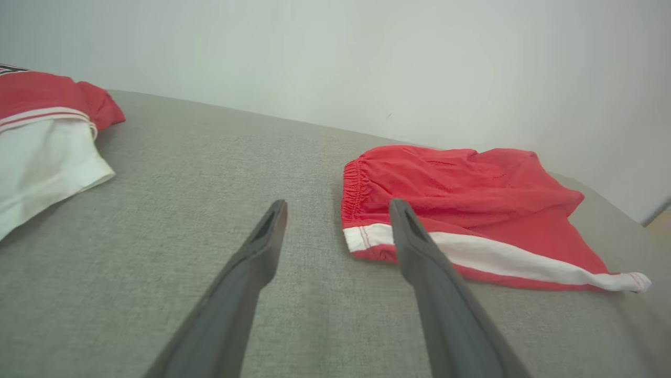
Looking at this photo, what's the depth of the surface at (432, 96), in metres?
0.583 m.
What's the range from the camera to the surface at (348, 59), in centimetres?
51.6 cm.
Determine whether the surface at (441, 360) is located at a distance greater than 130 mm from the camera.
No.
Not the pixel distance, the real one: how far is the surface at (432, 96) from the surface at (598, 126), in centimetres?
53.2 cm.
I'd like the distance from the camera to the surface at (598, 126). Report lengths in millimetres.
685 mm.
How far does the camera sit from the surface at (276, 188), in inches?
9.6 in.
